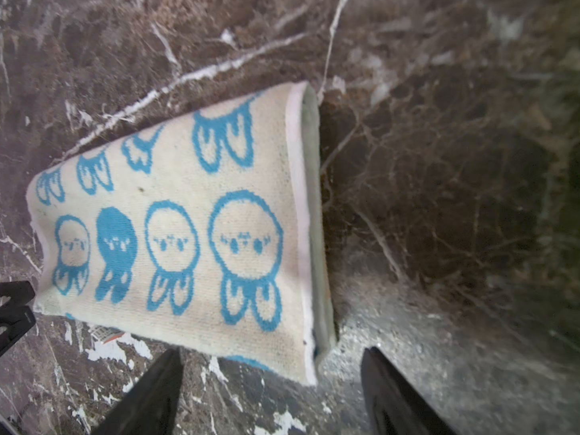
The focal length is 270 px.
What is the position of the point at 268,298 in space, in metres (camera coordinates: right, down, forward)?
(-0.011, 0.037, 0.133)

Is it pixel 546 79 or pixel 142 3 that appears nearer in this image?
pixel 546 79

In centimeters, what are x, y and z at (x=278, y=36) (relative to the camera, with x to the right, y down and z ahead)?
(-0.6, -8.5, 13.3)

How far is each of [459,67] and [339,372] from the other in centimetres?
13.8

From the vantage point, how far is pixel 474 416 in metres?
0.120

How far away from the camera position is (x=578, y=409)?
105mm

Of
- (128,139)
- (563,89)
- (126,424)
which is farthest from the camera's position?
(128,139)

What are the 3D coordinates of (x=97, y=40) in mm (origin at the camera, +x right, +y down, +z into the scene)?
(-150, -128, 193)

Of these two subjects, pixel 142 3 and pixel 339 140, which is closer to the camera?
pixel 339 140

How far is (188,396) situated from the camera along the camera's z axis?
198 mm

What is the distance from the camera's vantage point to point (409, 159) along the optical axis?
11.7 centimetres

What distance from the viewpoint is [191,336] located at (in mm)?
147

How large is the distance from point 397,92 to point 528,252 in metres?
0.074

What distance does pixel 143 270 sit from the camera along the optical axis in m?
0.176

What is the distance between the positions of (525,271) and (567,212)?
0.075 ft

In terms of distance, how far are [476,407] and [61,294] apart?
0.930 ft

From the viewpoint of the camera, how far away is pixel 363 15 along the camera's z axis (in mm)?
116

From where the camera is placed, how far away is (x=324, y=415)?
5.91 inches

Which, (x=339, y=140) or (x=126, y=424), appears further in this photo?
(x=339, y=140)

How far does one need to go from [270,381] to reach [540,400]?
121mm

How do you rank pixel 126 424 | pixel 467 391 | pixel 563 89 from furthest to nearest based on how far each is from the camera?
pixel 467 391, pixel 563 89, pixel 126 424

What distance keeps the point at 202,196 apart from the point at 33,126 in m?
0.252

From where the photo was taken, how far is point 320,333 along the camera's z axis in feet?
0.408
